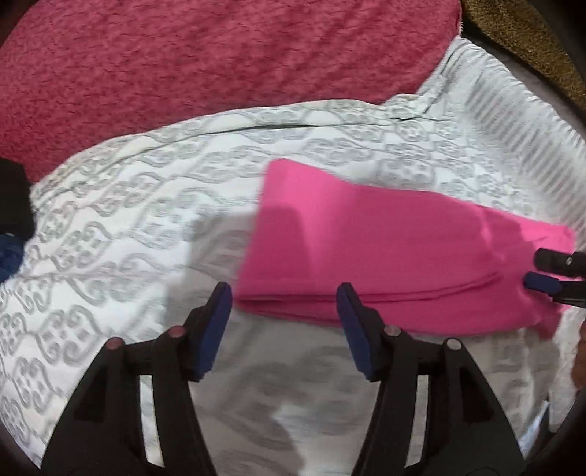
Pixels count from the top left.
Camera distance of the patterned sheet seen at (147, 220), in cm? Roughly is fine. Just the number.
20
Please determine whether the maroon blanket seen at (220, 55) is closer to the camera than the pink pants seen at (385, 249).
No.
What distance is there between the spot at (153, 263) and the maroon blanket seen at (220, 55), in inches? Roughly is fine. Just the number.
12
